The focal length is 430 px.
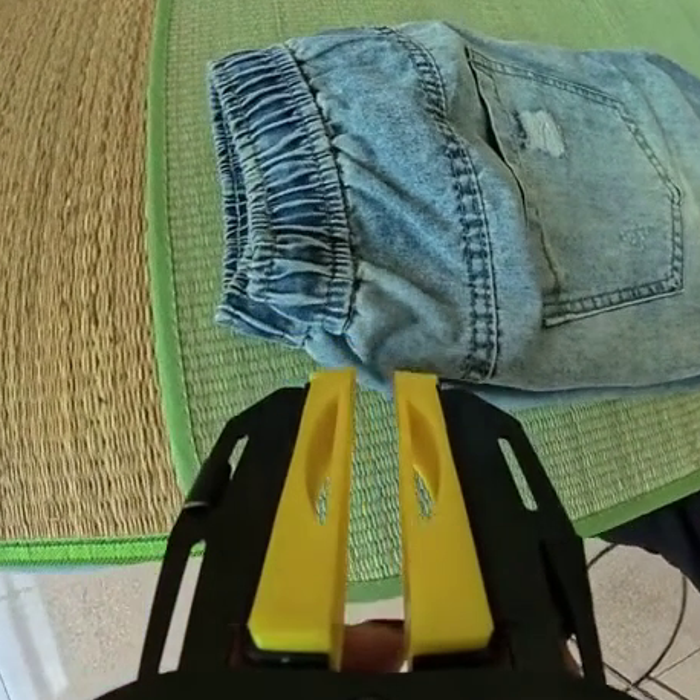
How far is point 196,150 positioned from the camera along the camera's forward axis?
25.5 cm

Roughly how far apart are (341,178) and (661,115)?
1.018ft

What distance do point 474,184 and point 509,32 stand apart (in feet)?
0.815

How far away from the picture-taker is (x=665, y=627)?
0.771 metres

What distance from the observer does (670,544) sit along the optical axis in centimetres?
34.5

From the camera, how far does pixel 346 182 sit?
0.208 metres

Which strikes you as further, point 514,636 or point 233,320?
point 233,320

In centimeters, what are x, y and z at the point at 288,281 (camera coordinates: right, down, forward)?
(-2.8, -3.1, 19.5)

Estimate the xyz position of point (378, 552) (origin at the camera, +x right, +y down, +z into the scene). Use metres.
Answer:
(0.015, 0.108, 0.215)

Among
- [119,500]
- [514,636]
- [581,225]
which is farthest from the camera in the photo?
[581,225]

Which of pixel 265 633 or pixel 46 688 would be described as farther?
pixel 46 688

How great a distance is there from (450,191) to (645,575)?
106.4 cm

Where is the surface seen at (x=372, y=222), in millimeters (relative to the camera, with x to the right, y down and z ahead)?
(11, -63, 207)

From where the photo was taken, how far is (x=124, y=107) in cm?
26.0

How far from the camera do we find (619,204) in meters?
0.277

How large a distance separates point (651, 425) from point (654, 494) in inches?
1.89

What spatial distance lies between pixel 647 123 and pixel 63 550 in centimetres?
52.5

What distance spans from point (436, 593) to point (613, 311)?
25.9cm

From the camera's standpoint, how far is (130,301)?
23.2 cm

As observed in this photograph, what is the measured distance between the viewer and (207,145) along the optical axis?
0.257 metres

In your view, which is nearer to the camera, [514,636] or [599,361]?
[514,636]

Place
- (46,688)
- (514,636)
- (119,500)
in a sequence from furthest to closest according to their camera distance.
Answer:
(46,688), (119,500), (514,636)

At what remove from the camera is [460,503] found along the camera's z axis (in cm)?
8.0
